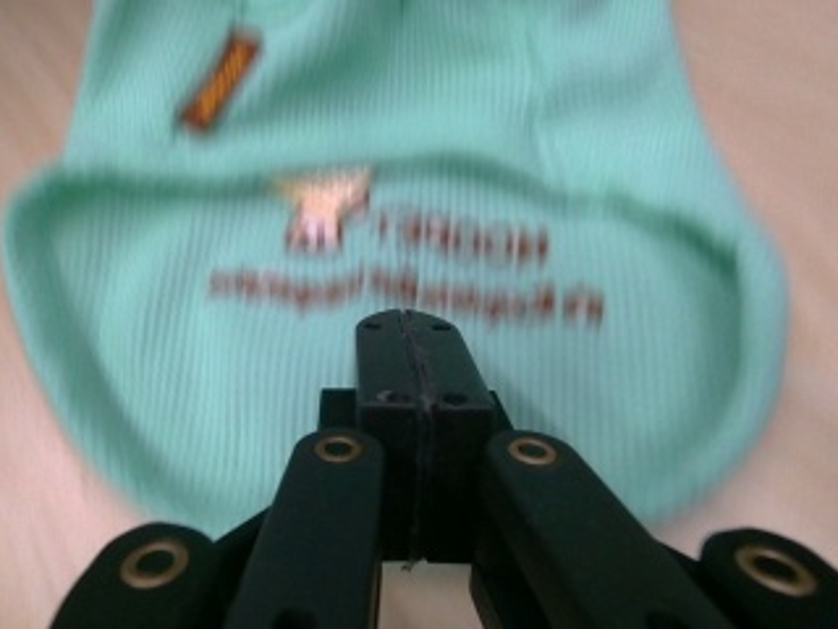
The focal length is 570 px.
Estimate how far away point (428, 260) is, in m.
0.145
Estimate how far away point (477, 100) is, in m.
0.167
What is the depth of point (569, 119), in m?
0.161
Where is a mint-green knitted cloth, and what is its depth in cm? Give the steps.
Position in the image: (451, 163)
Edges: (6, 267), (779, 267)
Size in the image = 779 - 6 = 773 px
Physical size ~ 19.8 cm
Distance from the camera = focal length * physical size / size in the image = 570 * 19.8 / 773 = 14.6 cm
